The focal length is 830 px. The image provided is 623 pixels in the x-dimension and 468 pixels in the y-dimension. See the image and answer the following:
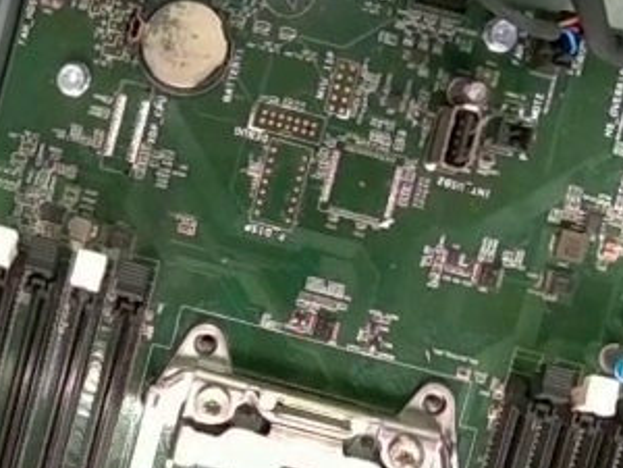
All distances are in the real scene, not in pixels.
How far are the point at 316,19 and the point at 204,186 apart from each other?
0.154 feet

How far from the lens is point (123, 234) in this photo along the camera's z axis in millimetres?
191

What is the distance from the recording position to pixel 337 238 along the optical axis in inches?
7.75

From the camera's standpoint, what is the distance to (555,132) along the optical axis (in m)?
0.200

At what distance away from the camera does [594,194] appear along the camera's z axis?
0.661 ft

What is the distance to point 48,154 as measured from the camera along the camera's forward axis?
189mm

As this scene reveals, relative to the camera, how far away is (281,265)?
196 mm

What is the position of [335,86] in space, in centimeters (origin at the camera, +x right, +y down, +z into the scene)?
(0.5, -3.5, 19.4)

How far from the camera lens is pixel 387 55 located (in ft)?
0.638

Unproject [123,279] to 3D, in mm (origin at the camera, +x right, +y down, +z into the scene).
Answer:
(-41, 10, 176)

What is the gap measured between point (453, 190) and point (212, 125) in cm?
5.9

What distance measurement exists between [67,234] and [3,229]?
20 mm

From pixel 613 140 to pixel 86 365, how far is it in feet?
0.442

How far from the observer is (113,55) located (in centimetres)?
18.9

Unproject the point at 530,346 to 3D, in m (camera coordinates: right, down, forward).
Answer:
(0.051, 0.026, 0.203)

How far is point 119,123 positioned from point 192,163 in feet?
0.064

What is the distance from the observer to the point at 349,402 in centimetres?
19.9

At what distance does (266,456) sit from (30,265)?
69mm
